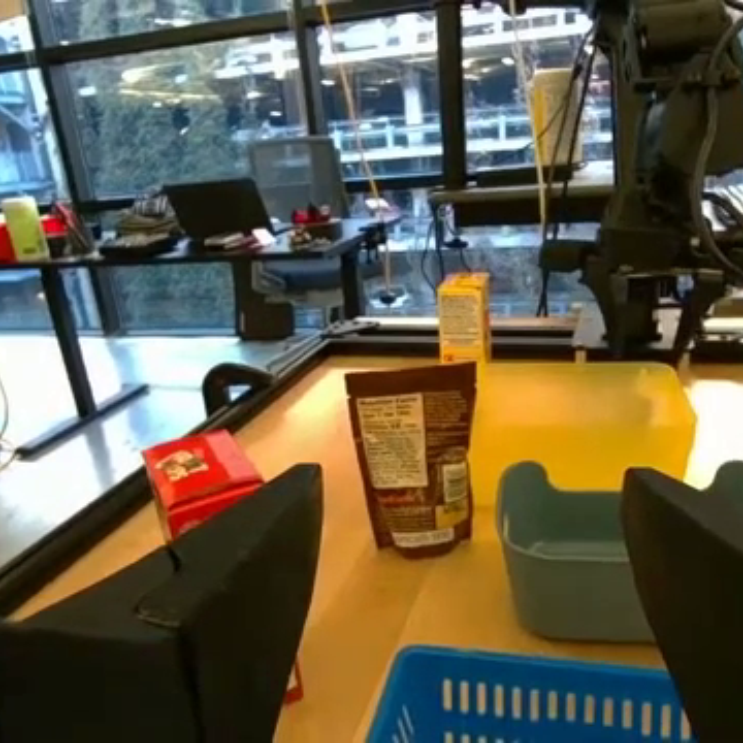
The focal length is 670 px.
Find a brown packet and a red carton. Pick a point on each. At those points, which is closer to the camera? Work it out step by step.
Brown packet: at (409, 403), depth ≈ 40.2 cm
Red carton: at (203, 473), depth ≈ 29.3 cm
Depths: 29.3 < 40.2
Closer to the camera: red carton
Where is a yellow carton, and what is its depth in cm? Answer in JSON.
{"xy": [465, 289], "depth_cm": 59.6}
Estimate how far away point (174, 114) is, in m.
3.450
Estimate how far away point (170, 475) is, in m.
0.293
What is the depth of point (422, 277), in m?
3.077
